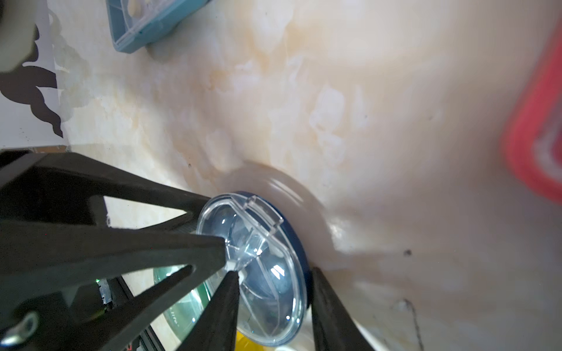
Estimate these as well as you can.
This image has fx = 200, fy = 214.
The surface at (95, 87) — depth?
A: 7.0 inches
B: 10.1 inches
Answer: B
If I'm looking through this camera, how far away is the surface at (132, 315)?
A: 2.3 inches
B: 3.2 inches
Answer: B
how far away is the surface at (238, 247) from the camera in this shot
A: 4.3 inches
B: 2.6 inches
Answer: A
